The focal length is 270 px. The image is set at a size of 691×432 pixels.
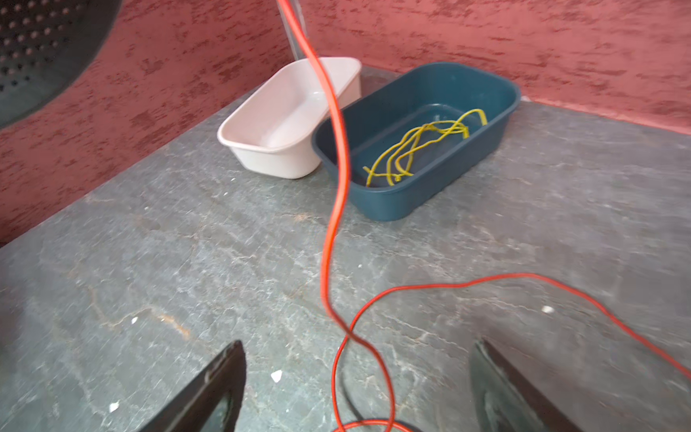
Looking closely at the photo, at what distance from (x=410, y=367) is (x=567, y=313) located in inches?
5.45

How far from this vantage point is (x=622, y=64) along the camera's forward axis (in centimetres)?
31.2

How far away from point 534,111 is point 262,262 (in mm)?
420

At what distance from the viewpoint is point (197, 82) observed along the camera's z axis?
60.0cm

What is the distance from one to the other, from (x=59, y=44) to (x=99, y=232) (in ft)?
1.41

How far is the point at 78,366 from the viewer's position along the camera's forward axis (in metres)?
0.30

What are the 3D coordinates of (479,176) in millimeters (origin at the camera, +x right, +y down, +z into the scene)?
(167, -47, 326)

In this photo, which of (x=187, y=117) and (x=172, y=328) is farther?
(x=187, y=117)

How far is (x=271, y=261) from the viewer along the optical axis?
1.053 ft

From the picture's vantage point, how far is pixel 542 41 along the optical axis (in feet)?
1.16

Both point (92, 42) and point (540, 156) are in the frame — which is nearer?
point (92, 42)

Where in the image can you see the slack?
(334, 203)

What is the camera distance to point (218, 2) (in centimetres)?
56.2

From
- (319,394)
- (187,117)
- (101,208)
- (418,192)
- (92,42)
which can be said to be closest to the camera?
(92,42)

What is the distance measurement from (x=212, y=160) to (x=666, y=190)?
60.8 cm

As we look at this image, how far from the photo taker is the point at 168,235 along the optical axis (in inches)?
15.29

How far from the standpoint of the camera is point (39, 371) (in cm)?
30.4

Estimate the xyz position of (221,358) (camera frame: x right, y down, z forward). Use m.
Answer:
(-0.038, 0.041, 0.086)
